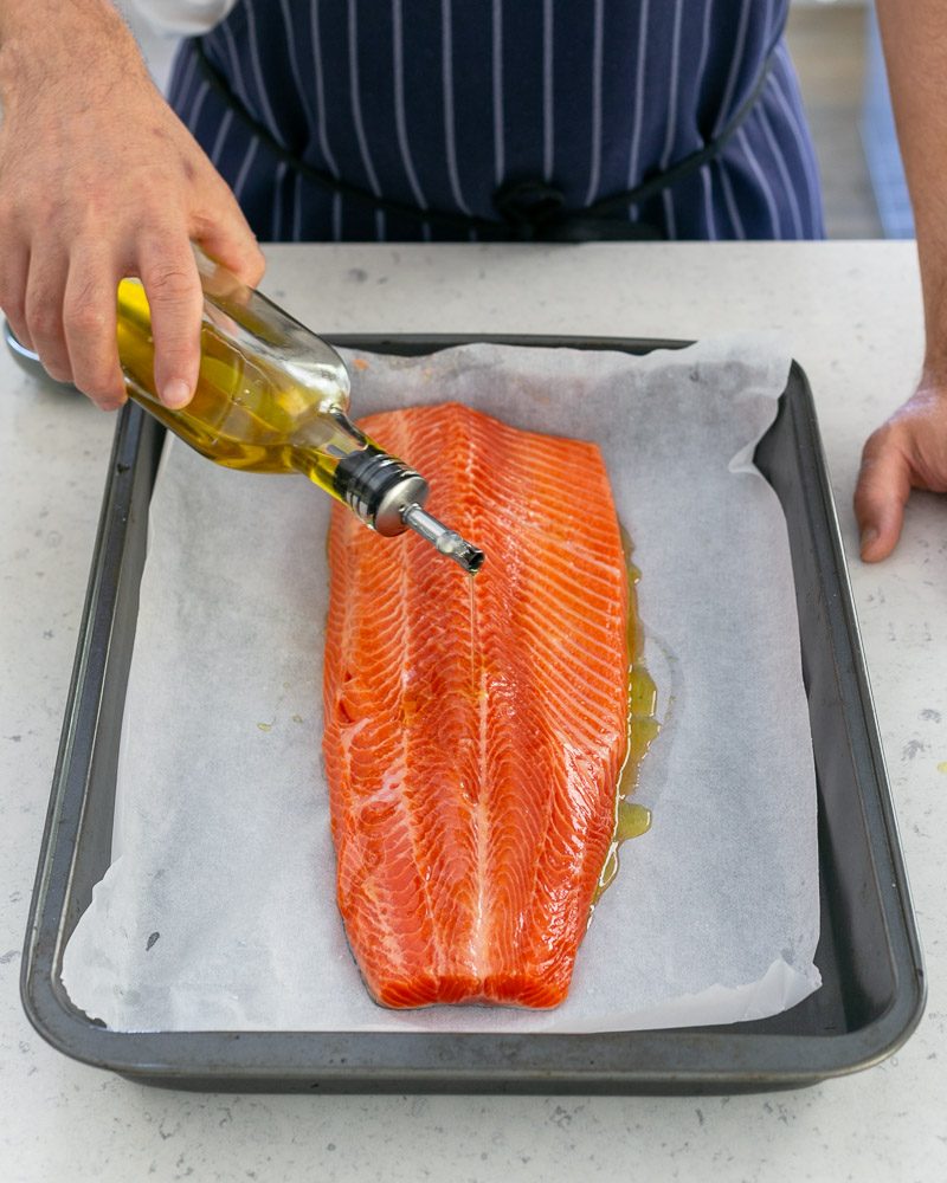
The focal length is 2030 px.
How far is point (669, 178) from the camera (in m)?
0.896
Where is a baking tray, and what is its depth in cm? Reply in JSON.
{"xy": [526, 1066], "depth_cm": 60.6}
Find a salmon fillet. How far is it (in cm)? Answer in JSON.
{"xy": [475, 716], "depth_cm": 71.4}
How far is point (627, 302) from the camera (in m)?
0.883
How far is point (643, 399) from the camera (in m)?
0.816
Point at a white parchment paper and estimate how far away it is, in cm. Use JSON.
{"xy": [258, 728], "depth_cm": 73.6}
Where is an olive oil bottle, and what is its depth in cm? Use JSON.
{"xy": [277, 407], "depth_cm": 70.0}
